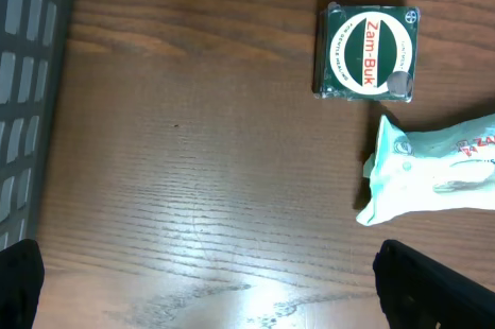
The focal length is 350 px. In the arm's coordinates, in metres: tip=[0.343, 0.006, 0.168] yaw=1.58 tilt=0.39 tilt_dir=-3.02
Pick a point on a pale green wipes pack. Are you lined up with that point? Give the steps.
Pale green wipes pack: pixel (463, 166)
Going straight down, the gripper lands at: (214, 166)
Error right in the picture ≈ 0.165 m
Error up in the picture ≈ 0.009 m
Picture right, in the arm's axes = (cos(yaw), sin(yaw)) = (cos(1.58), sin(1.58)) = (-0.009, 1.000)
Picture up, in the arm's axes = (-sin(yaw), cos(yaw)) = (-1.000, -0.009)
Move = error right × picture right + error up × picture up = 0.165 × (-0.009, 1.000) + 0.009 × (-1.000, -0.009) = (-0.010, 0.165) m
Target = tip + move = (0.343, 0.006) + (-0.010, 0.165) = (0.333, 0.171) m
Distance to move = √((-0.010)² + 0.165²) = 0.165 m
Lined up (within 0.02 m)? 0.165 ≥ 0.02, so no
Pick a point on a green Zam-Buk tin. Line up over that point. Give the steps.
Green Zam-Buk tin: pixel (367, 41)
Going straight down, the gripper lands at: (214, 166)
Error right in the picture ≈ 0.102 m
Error up in the picture ≈ 0.091 m
Picture right, in the arm's axes = (cos(yaw), sin(yaw)) = (cos(1.58), sin(1.58)) = (-0.009, 1.000)
Picture up, in the arm's axes = (-sin(yaw), cos(yaw)) = (-1.000, -0.009)
Move = error right × picture right + error up × picture up = 0.102 × (-0.009, 1.000) + 0.091 × (-1.000, -0.009) = (-0.092, 0.101) m
Target = tip + move = (0.343, 0.006) + (-0.092, 0.101) = (0.251, 0.107) m
Distance to move = √((-0.092)² + 0.101²) = 0.137 m
Lined up to begin with (within 0.02 m)? 0.137 ≥ 0.02, so no
